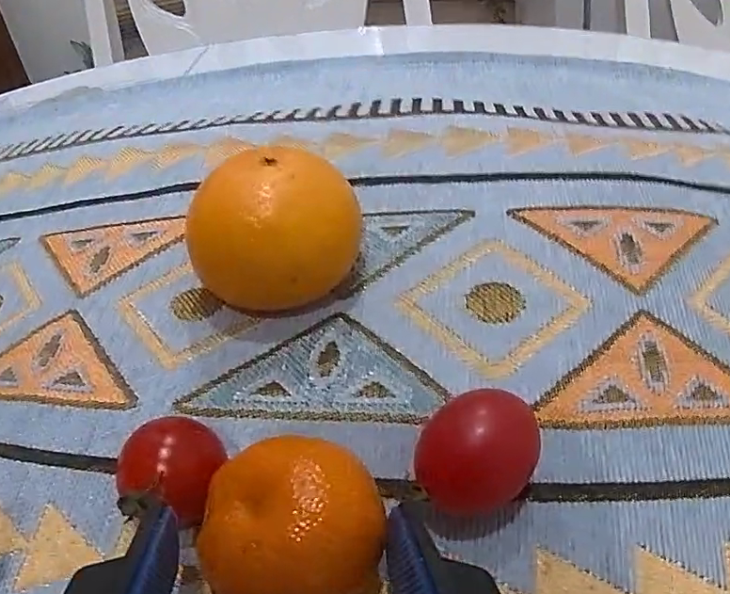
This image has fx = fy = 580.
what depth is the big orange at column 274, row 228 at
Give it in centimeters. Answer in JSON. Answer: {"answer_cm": 16.7}
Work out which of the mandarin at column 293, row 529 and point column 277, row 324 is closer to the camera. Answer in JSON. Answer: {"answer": "mandarin at column 293, row 529"}
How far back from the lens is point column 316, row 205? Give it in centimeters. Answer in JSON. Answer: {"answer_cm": 17.1}
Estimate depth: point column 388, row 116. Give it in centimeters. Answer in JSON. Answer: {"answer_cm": 27.6}
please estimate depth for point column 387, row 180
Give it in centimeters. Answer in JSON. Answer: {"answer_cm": 23.5}
